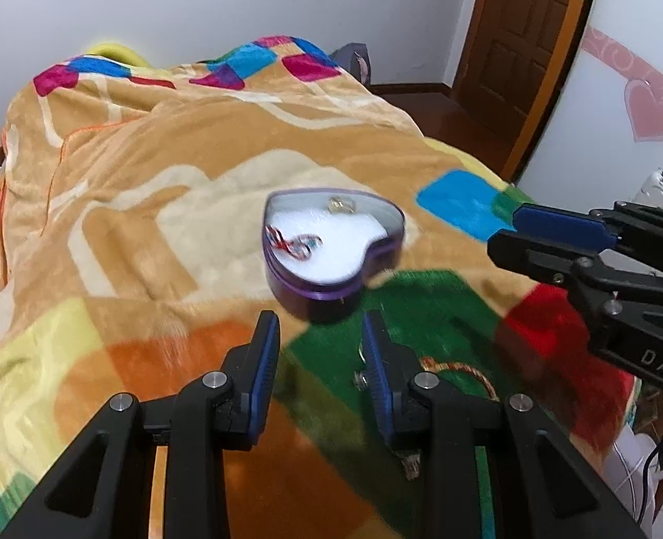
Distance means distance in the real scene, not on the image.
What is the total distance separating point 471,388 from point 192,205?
0.809 ft

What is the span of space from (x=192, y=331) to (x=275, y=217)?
0.315 ft

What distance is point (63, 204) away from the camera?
0.289 metres

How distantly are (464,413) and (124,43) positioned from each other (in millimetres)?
1492

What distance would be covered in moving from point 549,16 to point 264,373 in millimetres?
1991

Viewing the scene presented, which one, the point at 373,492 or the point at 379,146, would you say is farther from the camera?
the point at 379,146

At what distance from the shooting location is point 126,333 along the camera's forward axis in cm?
14.7

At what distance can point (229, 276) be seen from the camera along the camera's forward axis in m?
0.211

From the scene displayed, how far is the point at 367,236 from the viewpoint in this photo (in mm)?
221

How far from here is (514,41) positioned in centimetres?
125.4

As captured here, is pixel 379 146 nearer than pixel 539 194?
Yes

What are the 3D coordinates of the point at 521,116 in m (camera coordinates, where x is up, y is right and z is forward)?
(0.868, 1.136, 1.468)

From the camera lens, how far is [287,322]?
0.192 metres

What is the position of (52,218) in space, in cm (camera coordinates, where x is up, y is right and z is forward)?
(5.5, -35.6, 28.6)

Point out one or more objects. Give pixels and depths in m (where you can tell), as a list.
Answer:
- blanket (140,197): 0.239 m
- purple heart-shaped box (334,251): 0.205 m
- bracelet (471,370)

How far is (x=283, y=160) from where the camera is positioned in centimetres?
28.8

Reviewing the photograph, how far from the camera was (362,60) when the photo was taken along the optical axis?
4.013 feet

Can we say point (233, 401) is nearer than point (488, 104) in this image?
Yes
